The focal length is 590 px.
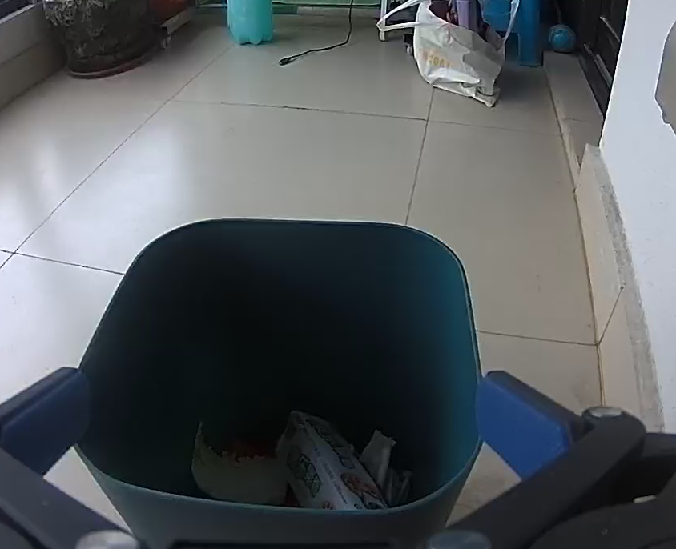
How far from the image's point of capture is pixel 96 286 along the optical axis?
0.79 meters

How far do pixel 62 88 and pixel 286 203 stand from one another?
0.84 m

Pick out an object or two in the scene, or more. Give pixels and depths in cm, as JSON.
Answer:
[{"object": "white printed snack wrapper", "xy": [323, 470], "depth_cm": 45.5}]

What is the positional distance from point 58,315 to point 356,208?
1.581 ft

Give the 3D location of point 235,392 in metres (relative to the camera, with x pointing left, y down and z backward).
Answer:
(0.085, 0.101, -0.491)

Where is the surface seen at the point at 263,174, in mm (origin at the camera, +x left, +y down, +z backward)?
(128, -173, -1014)

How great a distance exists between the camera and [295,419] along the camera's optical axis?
50.4 centimetres

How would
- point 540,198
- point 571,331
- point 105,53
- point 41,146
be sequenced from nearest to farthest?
point 571,331
point 540,198
point 41,146
point 105,53

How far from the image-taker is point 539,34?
4.559 feet

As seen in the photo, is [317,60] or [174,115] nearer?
[174,115]

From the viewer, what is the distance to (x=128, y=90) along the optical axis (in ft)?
4.33

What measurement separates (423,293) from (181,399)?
0.20 metres

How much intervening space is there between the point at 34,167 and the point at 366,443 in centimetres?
90.0

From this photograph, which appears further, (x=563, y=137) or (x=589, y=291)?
(x=563, y=137)

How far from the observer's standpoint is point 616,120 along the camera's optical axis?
2.611ft

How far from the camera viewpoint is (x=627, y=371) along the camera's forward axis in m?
0.58

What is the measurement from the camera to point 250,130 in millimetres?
1144

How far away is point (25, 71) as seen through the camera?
1338 mm
